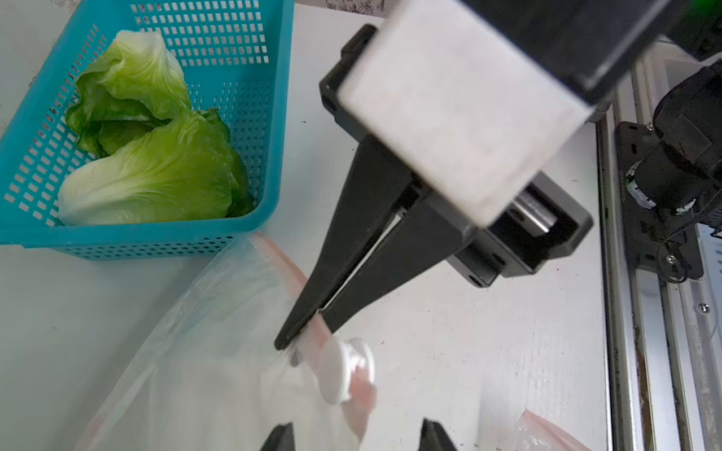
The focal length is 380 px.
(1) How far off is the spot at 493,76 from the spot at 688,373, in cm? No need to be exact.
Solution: 43 cm
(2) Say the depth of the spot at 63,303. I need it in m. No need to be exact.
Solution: 0.39 m
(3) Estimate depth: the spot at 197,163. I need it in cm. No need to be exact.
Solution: 36 cm
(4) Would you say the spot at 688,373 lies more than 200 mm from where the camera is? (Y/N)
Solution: Y
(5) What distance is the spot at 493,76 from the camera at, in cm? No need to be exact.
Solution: 6 cm
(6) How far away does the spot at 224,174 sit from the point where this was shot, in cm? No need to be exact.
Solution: 36 cm
